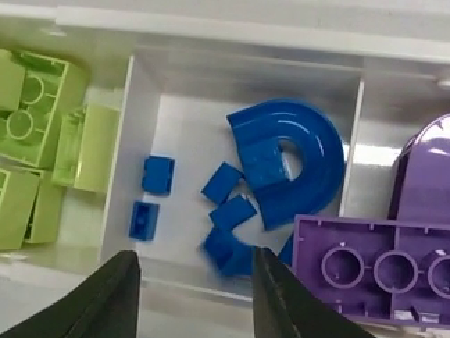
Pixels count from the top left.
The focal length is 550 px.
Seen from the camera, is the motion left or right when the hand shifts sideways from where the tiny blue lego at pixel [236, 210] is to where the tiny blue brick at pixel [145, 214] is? Left.
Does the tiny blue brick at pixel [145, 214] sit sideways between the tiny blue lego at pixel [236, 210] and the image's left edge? Yes.
